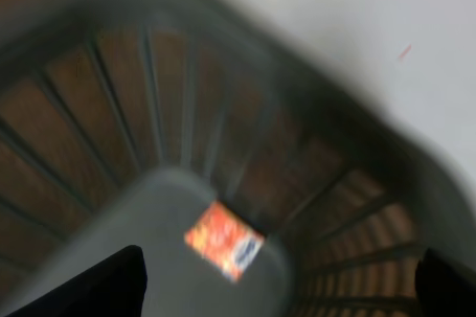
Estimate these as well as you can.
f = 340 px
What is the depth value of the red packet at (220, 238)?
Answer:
Around 407 mm.
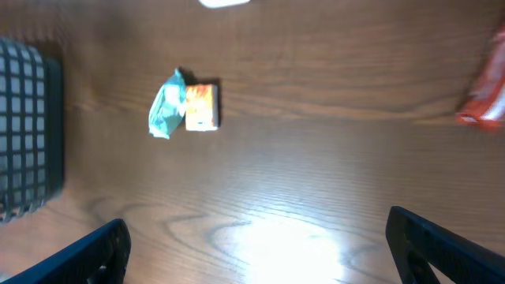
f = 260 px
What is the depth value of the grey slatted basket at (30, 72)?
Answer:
Around 494 mm.
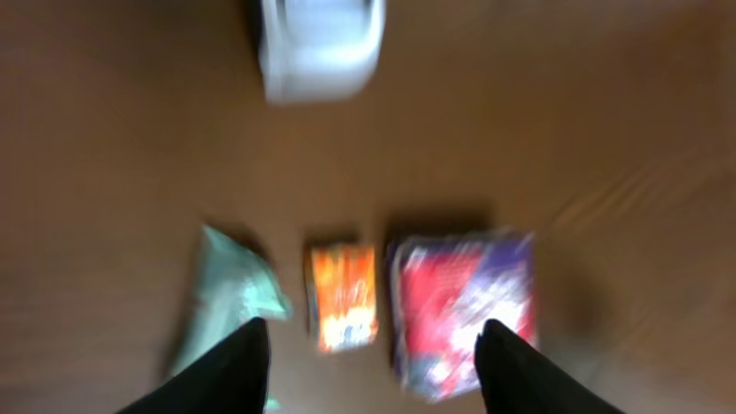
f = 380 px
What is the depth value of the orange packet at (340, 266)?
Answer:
Around 313 mm.
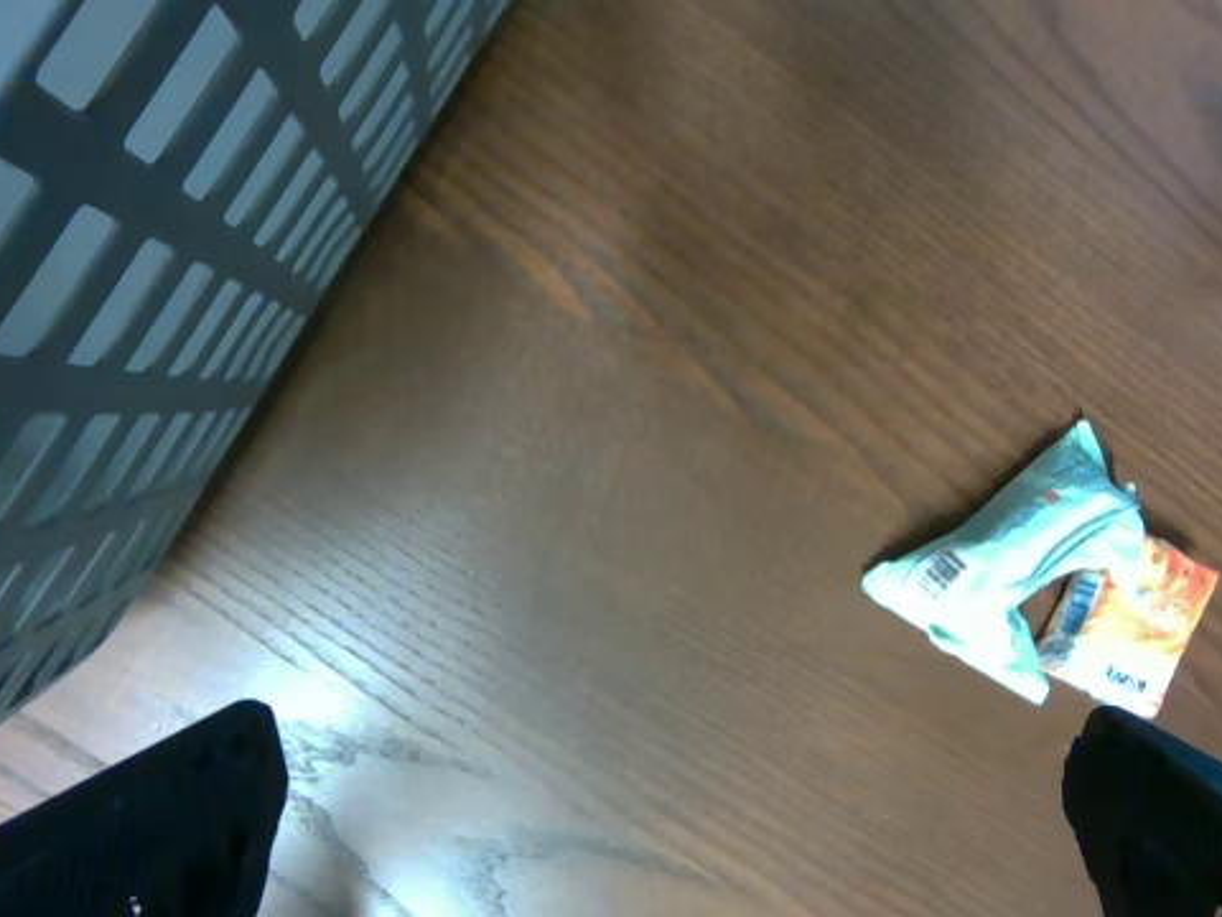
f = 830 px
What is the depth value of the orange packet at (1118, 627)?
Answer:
Around 362 mm.
